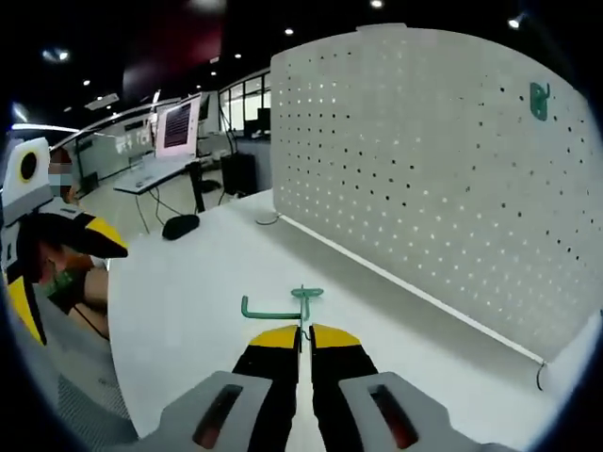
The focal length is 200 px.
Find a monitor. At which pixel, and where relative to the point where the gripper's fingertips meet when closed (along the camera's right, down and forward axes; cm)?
[177, 122], offset (-49.4, -47.5, 43.0)

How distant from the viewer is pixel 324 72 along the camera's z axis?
232 millimetres

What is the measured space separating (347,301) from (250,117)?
599.2 cm

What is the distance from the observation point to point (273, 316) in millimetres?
242

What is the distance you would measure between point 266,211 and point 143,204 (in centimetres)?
323.0

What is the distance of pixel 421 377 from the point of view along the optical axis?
0.155 metres

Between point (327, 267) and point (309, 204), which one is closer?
point (327, 267)

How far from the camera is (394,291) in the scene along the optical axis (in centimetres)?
27.7

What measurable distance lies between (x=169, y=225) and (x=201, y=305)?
24.2 centimetres

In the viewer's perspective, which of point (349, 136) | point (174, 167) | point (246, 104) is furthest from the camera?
point (246, 104)

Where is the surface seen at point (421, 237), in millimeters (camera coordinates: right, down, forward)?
(159, 6, 237)

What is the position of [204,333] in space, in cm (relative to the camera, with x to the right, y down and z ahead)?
(-12.7, 12.9, 20.9)

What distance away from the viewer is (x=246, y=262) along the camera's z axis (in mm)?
333

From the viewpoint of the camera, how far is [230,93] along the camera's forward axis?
4.896m

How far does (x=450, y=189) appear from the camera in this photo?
7.26 inches

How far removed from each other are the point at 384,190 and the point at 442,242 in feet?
0.349

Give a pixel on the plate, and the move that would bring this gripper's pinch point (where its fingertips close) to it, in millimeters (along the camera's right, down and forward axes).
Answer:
(424,170), offset (134, -131, 74)

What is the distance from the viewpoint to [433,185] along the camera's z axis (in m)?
0.199

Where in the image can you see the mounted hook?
[540, 99]

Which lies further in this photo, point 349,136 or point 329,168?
point 329,168

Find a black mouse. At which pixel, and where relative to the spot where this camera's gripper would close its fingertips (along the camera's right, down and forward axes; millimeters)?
(179, 226), offset (-297, -71, 264)
